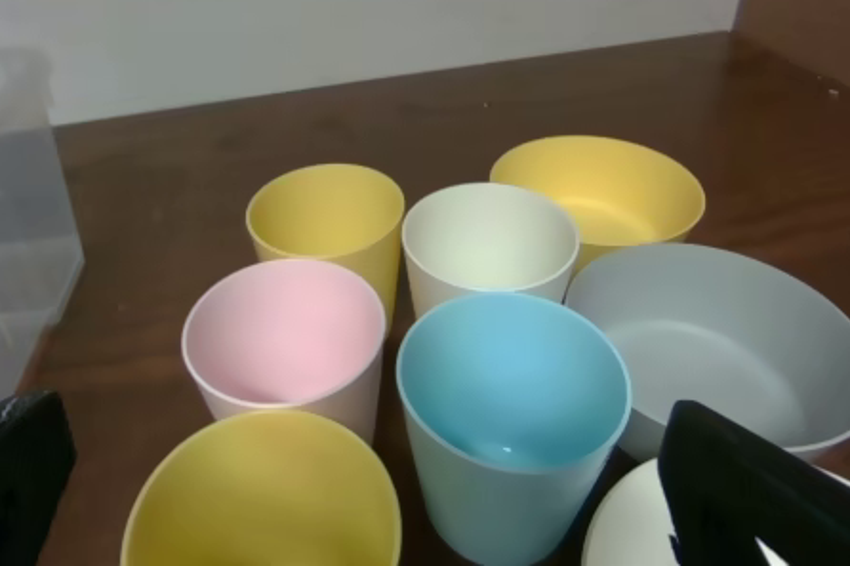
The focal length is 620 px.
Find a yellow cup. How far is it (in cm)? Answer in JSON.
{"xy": [271, 492], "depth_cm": 21.1}
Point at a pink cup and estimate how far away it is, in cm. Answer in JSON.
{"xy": [288, 324], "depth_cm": 27.6}
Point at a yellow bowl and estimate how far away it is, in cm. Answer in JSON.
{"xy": [326, 212], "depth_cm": 33.4}
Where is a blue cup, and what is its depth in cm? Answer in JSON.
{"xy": [511, 376], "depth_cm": 25.2}
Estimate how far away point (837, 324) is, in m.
0.265
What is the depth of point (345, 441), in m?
0.190
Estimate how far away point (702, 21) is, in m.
0.666
